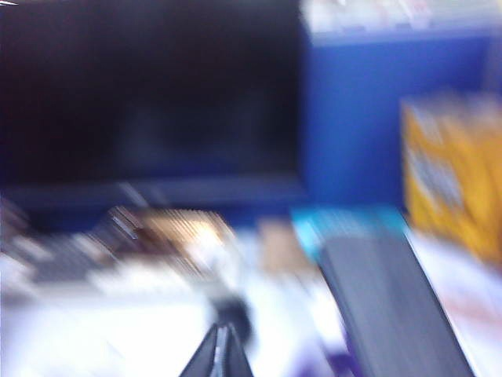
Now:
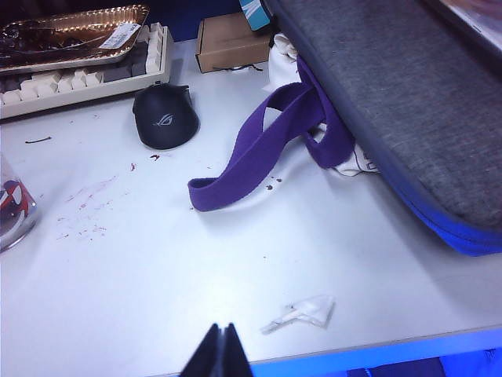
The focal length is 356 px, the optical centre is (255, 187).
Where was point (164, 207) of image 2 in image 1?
out of view
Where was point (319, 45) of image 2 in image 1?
[357, 325]
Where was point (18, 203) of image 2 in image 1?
out of view
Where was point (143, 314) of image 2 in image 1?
out of view
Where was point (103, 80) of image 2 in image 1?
[190, 287]
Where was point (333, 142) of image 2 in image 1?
out of view
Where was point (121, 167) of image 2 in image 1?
out of view
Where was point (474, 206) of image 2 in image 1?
out of view
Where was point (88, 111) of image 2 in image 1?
[173, 308]
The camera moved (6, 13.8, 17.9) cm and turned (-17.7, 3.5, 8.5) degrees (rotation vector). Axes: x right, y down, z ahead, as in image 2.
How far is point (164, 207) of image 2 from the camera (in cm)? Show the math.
In image 1: out of view, so can't triangulate
Depth by eye ≈ 31.2 cm
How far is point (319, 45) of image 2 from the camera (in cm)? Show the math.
In image 1: (357, 325)
Lens distortion: small
With the camera's turn undone = (357, 325) rotated by (17.7, -3.5, -8.5) degrees = (338, 194)
Disparity in y = 194 - 45 = 149 px
Pixels from centre = 194 - 187 = 7 px
Depth = (focal length * move down - pixels from centre * move ahead) / disparity = (356 * 13.8 - 7 * 17.9) / 149 = (4912.8 - 125.3) / 149 = 4787.5 / 149 = 32.1 cm
